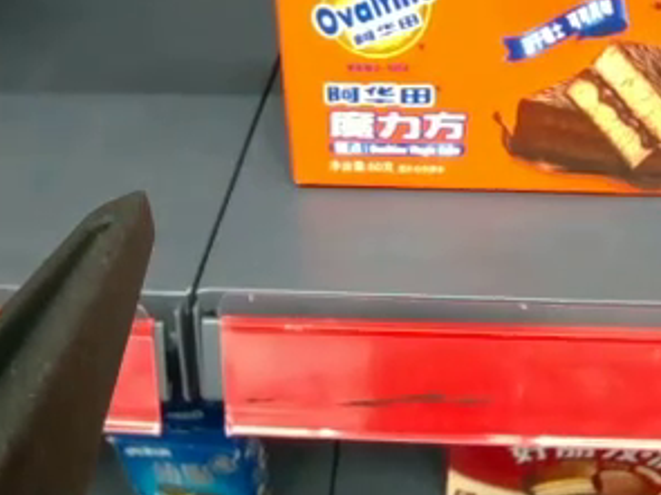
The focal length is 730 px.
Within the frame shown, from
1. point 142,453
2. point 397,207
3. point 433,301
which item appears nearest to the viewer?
point 433,301

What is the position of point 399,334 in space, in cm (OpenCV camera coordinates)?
(2.3, 2.8, 23.7)

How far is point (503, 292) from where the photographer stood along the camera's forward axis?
233 mm

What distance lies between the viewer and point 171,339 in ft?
0.825

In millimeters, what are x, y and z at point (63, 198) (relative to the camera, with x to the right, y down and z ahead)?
(-104, -19, 294)

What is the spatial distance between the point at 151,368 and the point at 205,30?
0.227 meters

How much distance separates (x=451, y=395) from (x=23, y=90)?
0.846ft

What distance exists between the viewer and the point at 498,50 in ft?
0.787

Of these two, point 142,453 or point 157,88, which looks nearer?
point 157,88

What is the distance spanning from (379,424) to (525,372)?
5.3 centimetres

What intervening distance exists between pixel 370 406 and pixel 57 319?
16.6 cm

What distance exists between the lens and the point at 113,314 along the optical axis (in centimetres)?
10.7

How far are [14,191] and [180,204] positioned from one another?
0.070 m

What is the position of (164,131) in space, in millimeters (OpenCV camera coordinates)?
(-72, -52, 329)

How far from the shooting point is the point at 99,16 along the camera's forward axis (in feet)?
1.412

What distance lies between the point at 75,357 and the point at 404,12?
0.178m

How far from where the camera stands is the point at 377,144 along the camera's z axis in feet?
0.880

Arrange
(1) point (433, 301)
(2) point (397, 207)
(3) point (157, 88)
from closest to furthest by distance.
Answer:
1. (1) point (433, 301)
2. (2) point (397, 207)
3. (3) point (157, 88)

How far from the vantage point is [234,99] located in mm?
348

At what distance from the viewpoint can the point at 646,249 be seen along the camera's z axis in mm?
243

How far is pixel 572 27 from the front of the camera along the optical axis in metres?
0.232

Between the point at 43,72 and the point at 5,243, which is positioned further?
the point at 43,72

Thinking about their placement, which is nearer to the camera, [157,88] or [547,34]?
[547,34]
